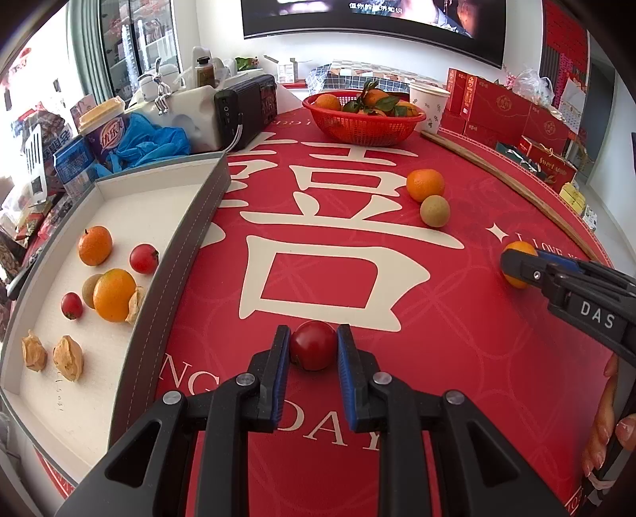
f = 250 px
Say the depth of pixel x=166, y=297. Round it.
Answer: 0.13 m
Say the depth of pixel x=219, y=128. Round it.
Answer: 0.26 m
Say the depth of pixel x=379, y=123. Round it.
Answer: 0.23 m
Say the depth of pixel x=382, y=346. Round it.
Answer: 0.13 m
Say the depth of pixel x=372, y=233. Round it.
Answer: 0.18 m
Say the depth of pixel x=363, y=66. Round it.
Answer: 1.12 m
